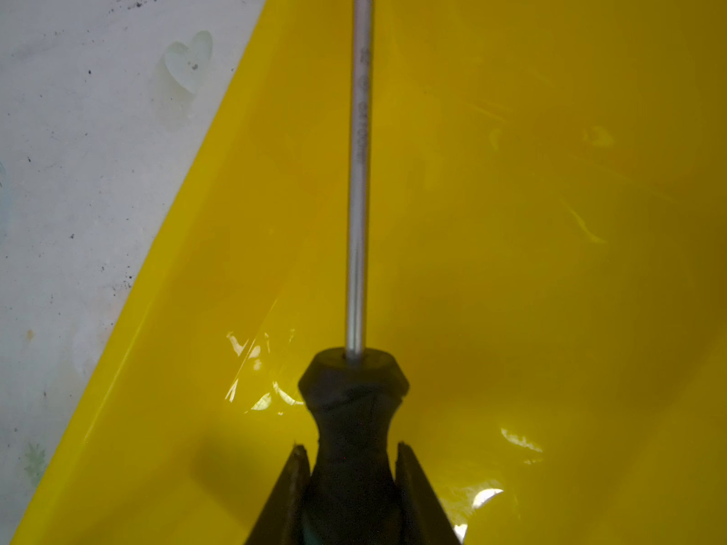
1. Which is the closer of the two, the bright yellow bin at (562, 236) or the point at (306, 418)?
the bright yellow bin at (562, 236)
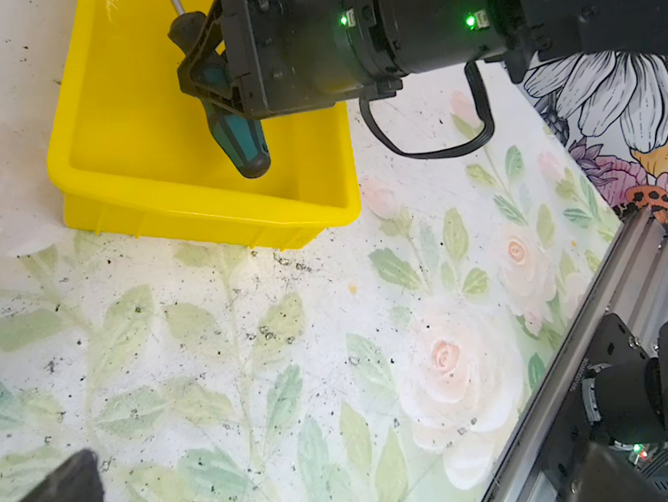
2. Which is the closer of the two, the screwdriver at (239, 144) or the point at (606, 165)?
the screwdriver at (239, 144)
